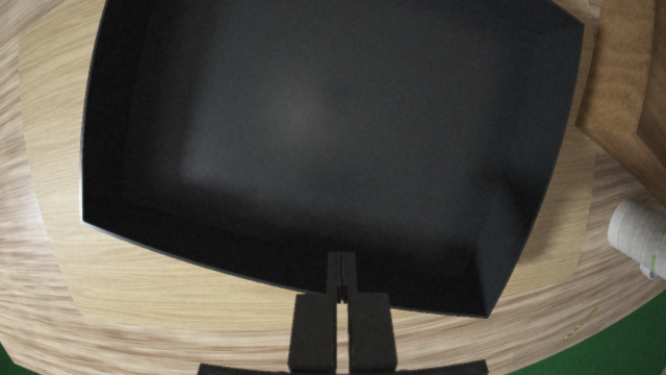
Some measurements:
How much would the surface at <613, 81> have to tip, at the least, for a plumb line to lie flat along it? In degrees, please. 0 deg
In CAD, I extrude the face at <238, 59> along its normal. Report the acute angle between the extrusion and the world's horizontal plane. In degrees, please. 90 deg
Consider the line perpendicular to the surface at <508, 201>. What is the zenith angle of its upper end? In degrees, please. 90 deg
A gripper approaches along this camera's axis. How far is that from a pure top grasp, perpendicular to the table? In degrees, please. 15 deg
